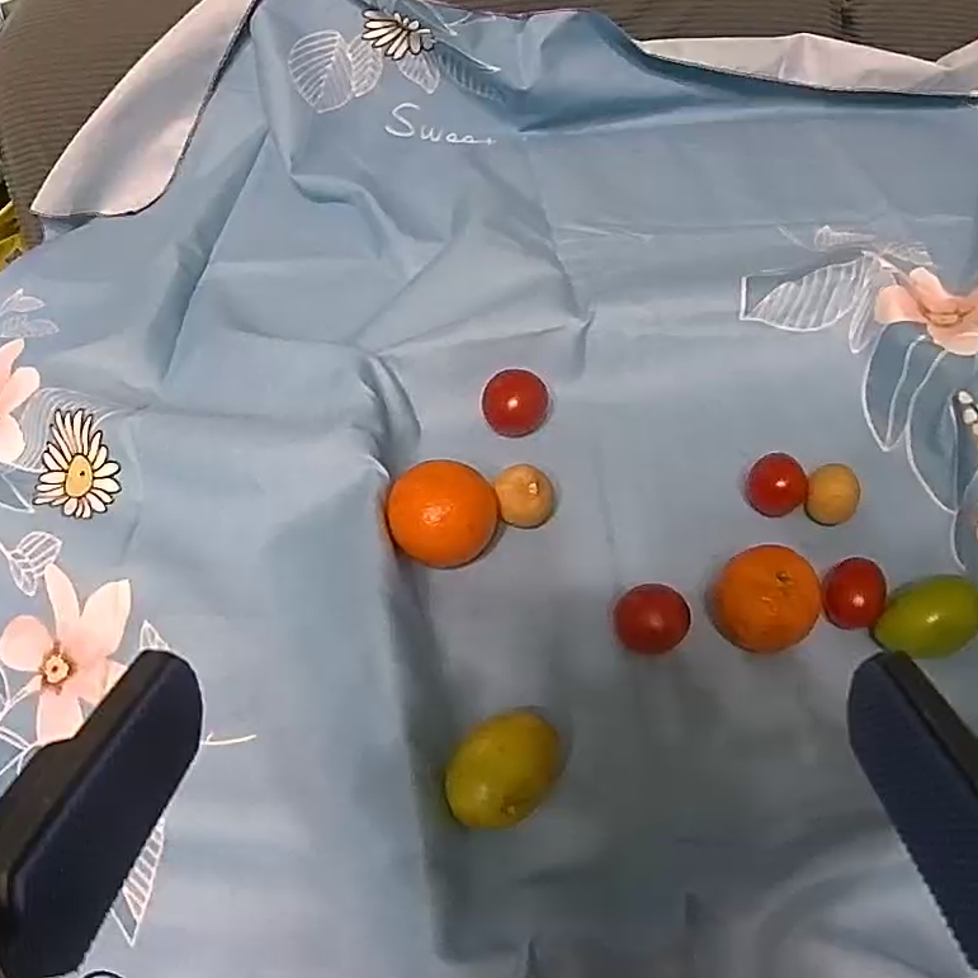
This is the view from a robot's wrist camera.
- Counting the small yellow fruit @ column 831, row 486 and the large orange @ column 443, row 504, how many lie further left in the image than the large orange @ column 443, row 504: none or one?
- None.
- After a horizontal mirror of the image, is the red tomato @ column 655, row 618 found to the right or left of the large orange @ column 443, row 504?
- Left.
- If the camera were level and pointing due north, would the small yellow fruit @ column 831, row 486 be toward the east or west?
- East.
- For someone behind the camera facing the same way, is the red tomato @ column 655, row 618 on their left-hand side?
- No.
